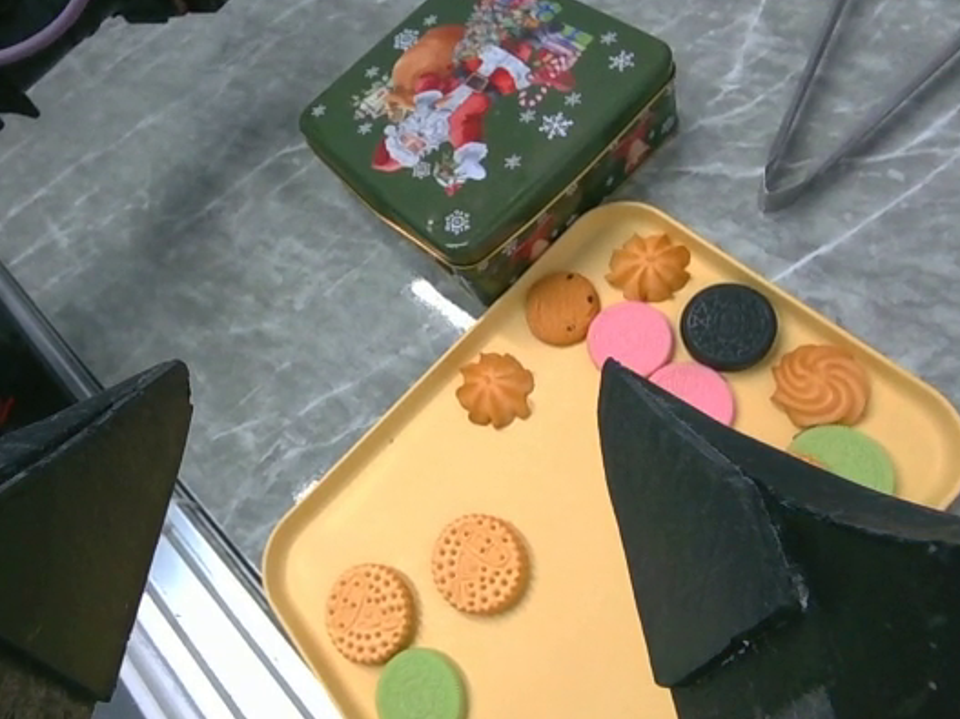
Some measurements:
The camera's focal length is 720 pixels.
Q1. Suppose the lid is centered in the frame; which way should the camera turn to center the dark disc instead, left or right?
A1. right

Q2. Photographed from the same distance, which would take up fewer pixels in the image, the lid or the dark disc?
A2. the dark disc

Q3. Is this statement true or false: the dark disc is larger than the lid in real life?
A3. false

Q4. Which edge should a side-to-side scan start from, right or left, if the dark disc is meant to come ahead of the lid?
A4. right

